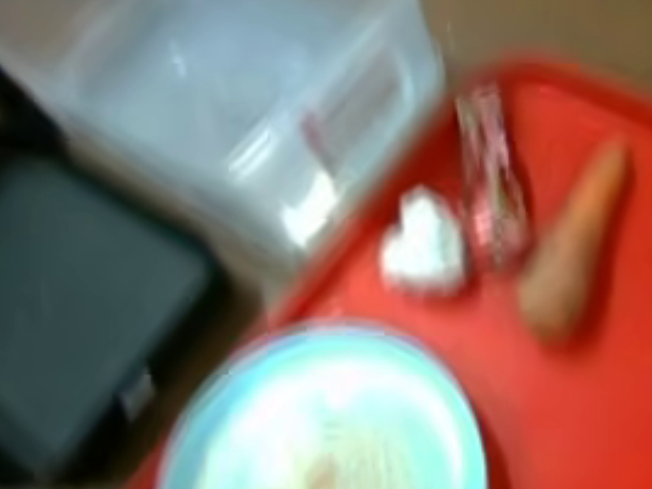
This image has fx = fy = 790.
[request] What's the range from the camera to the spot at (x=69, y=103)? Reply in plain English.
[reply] The spot at (x=69, y=103) appears at a camera distance of 545 millimetres.
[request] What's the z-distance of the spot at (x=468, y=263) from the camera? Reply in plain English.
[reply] Seen from the camera, the spot at (x=468, y=263) lies at a depth of 471 millimetres.
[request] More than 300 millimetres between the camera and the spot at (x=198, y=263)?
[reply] Yep
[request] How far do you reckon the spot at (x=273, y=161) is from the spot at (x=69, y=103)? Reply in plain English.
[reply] The spot at (x=69, y=103) lies at a distance from the spot at (x=273, y=161) of about 169 millimetres.
